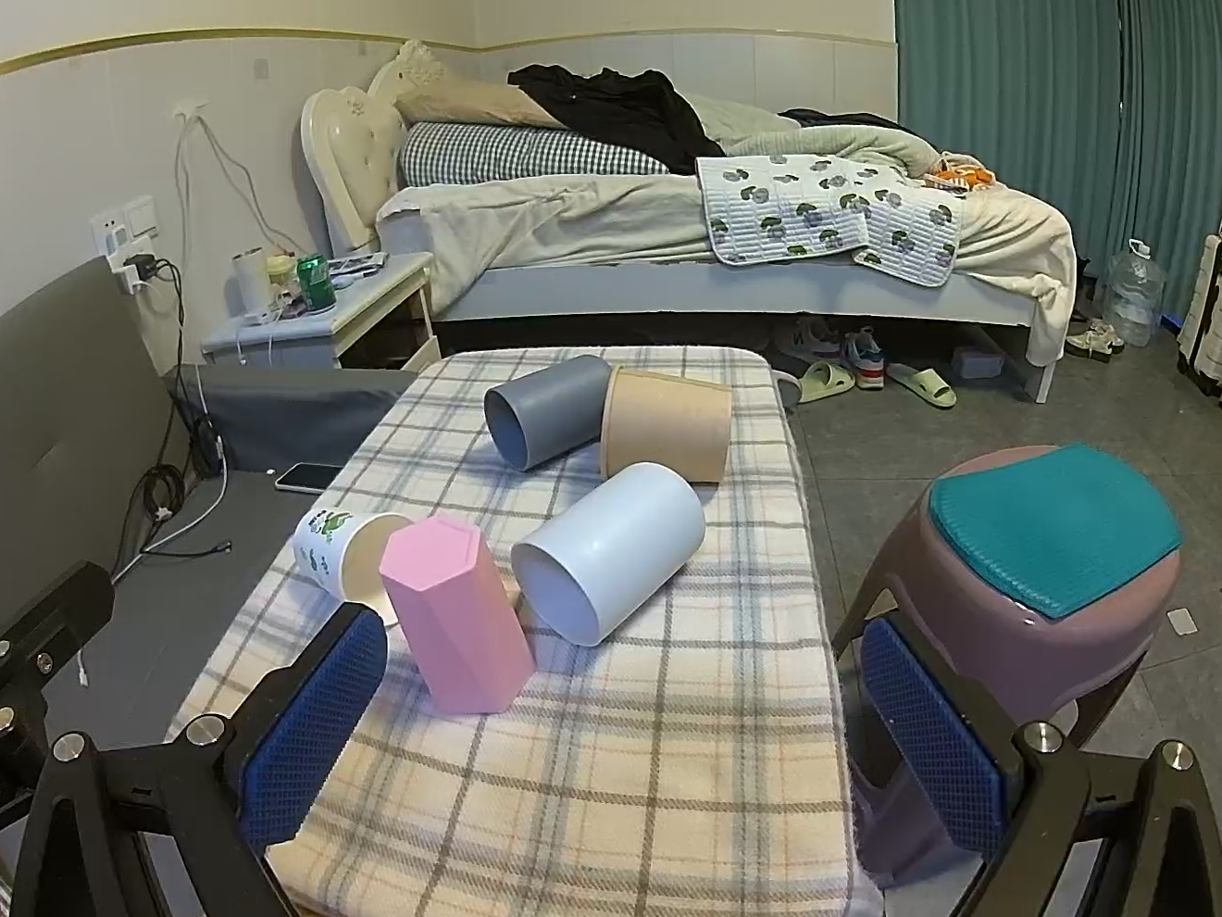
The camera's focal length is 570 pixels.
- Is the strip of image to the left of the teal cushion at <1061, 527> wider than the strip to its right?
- Yes
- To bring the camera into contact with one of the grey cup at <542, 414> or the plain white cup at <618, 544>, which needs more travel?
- The grey cup
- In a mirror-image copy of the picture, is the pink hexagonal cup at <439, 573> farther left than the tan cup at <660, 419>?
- No
